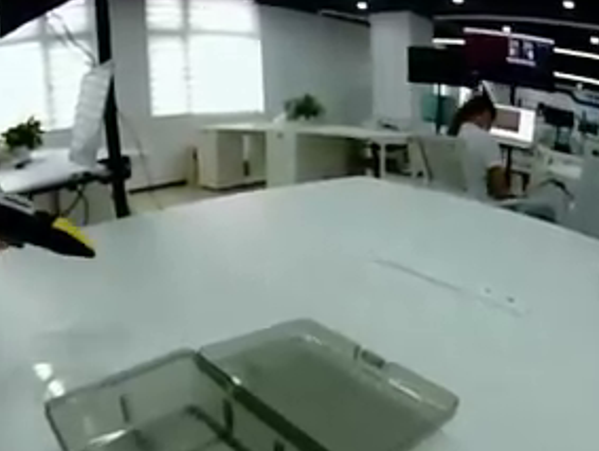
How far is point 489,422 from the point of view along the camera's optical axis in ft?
0.988

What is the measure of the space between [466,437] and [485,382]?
8.2 cm

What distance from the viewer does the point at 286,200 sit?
103.8 centimetres

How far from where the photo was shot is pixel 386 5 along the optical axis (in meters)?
5.850

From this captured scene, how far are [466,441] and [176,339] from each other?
0.914 ft

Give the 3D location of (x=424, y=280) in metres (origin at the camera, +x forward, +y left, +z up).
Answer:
(0.578, -0.166, -0.067)

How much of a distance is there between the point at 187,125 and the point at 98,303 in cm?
509.0

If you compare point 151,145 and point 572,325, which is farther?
point 151,145

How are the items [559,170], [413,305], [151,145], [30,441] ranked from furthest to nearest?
1. [151,145]
2. [559,170]
3. [413,305]
4. [30,441]

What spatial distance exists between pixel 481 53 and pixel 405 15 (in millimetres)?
3610

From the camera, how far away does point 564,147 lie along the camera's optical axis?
6.301m

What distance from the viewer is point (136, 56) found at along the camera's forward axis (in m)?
4.787

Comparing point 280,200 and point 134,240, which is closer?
point 134,240

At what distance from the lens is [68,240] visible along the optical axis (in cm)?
36.0

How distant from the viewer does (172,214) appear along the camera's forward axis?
2.980 ft

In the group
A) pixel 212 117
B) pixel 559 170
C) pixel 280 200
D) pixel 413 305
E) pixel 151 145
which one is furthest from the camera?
pixel 212 117

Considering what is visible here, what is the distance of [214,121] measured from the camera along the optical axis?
5.495 metres

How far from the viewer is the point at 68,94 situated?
4.336 meters

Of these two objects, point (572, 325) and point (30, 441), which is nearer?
point (30, 441)

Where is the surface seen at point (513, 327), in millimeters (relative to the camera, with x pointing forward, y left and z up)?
(460, -245, -100)

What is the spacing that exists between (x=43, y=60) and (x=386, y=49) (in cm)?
434.6

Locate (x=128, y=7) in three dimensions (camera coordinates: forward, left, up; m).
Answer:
(4.622, 1.858, 2.711)

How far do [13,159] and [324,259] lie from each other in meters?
2.888
